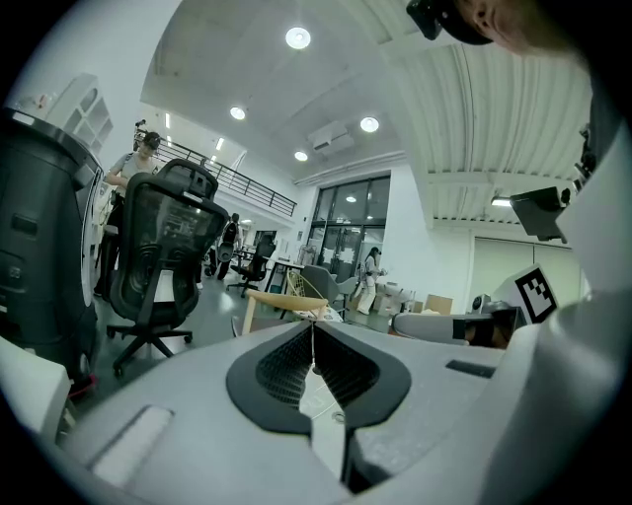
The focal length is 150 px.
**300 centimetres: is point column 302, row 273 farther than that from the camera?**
no

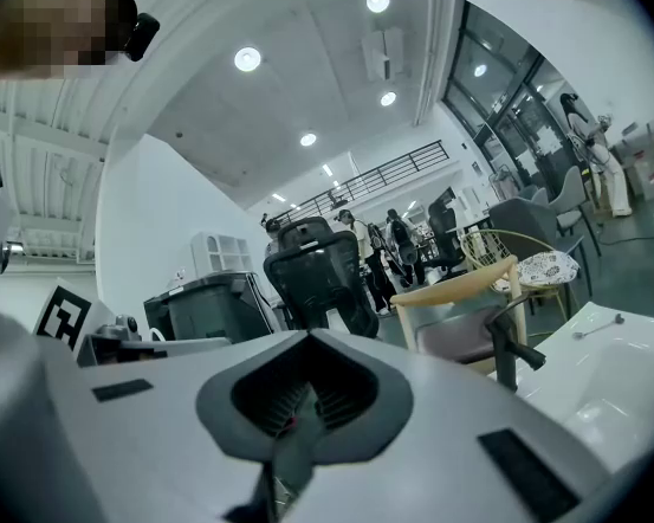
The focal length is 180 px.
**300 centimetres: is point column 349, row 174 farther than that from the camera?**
yes

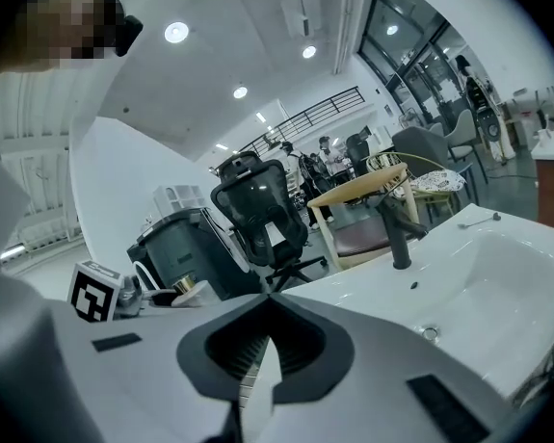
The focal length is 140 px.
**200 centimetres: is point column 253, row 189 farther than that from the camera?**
no

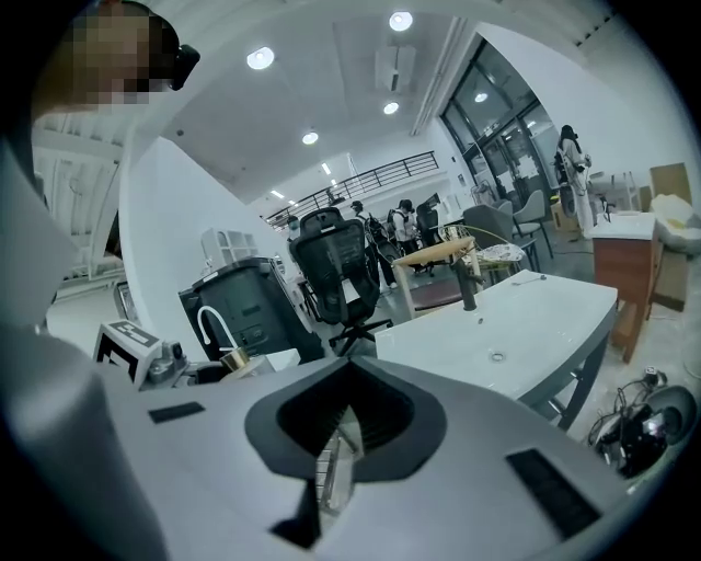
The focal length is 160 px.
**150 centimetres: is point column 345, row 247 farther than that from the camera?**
no

